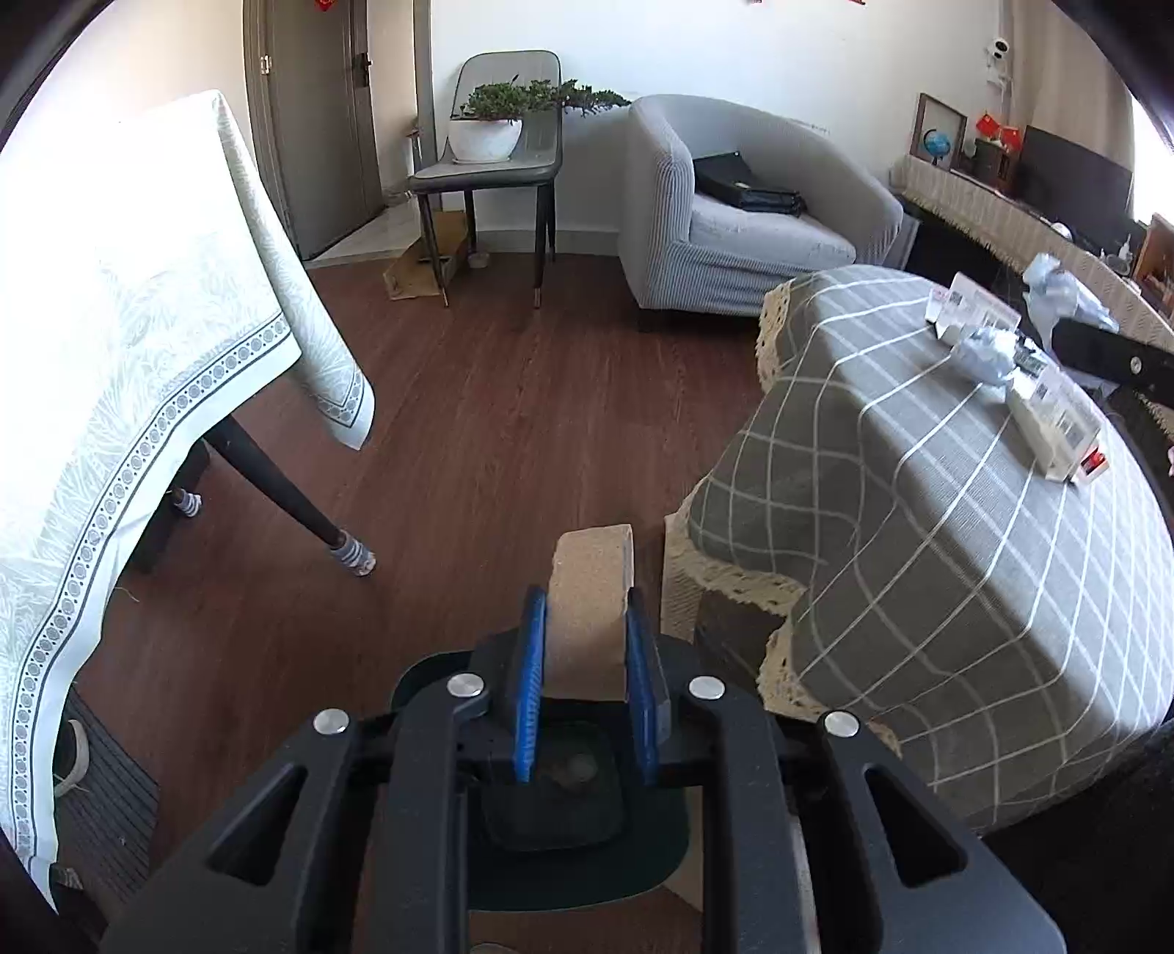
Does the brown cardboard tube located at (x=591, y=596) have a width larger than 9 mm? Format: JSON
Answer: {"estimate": true}
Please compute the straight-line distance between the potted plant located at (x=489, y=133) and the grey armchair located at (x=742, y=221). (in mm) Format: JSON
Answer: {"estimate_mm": 736}
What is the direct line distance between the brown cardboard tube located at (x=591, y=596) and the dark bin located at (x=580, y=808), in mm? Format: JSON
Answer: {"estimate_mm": 532}
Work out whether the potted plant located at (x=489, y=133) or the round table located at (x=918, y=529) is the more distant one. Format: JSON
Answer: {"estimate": "potted plant"}
